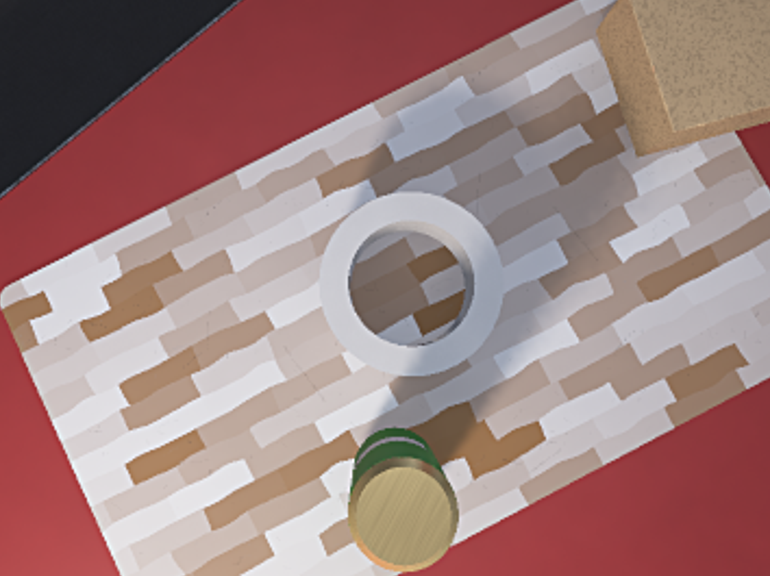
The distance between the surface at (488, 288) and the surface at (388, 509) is 15.3 centimeters.
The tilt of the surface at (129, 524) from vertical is 90 degrees.
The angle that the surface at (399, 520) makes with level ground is 0 degrees.
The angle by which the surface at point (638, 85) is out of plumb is 0 degrees.
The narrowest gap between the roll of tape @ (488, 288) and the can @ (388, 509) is 3.5 centimeters.
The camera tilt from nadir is 4 degrees.
